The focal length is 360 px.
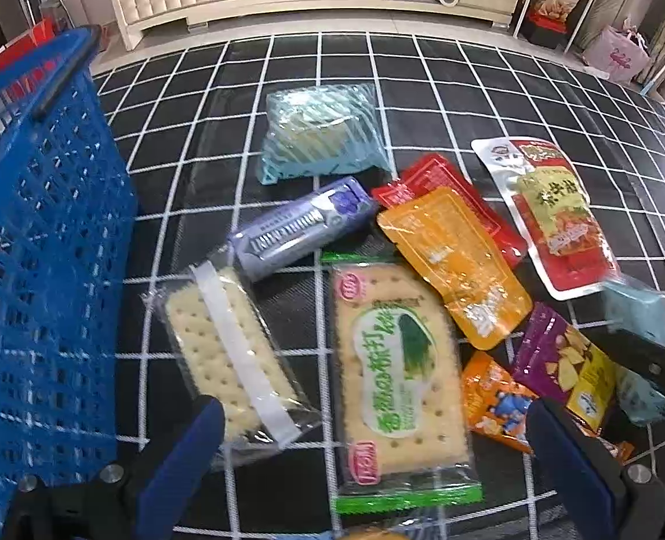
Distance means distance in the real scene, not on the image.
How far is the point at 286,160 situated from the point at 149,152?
12.7cm

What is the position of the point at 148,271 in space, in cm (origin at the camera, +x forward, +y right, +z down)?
(20.1, -11.5, -0.1)

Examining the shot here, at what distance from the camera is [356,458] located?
14.1 cm

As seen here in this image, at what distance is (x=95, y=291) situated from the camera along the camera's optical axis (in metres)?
0.158

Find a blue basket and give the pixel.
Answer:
[20,262]

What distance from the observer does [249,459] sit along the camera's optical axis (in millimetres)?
153

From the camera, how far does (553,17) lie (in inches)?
41.59

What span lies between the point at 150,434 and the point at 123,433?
1.9cm

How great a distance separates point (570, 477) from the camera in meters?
0.064

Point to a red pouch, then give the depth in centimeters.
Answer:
[442,182], 20.4 centimeters

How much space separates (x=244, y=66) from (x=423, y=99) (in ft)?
0.571

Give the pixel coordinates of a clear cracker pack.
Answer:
(230, 356)

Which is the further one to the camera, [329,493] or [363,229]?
[363,229]

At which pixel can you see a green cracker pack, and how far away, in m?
(400,378), 0.156 m

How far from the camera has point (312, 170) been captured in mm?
222

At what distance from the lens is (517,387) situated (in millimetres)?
151

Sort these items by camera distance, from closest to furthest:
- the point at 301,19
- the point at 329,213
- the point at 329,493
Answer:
the point at 329,493, the point at 329,213, the point at 301,19

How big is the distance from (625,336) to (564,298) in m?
0.046

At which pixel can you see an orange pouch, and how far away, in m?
[454, 262], 0.182 m

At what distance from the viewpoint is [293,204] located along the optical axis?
194 millimetres

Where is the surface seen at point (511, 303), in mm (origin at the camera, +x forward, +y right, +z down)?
(179, 99, 18)

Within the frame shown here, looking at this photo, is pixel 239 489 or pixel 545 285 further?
pixel 545 285
